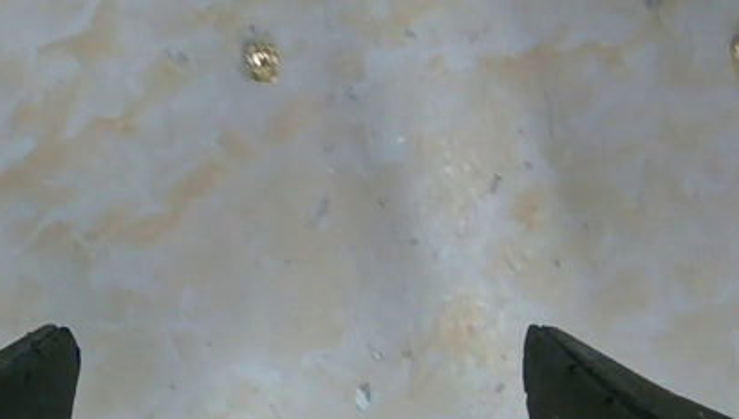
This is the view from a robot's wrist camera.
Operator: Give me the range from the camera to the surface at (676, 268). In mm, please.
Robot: 292 millimeters
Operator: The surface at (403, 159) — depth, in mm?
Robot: 265 millimeters
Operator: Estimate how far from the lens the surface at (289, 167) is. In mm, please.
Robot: 256 millimeters
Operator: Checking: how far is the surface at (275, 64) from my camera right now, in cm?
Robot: 25.3 centimeters
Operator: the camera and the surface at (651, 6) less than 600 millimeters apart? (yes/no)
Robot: yes
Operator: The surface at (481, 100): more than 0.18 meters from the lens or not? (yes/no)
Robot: yes
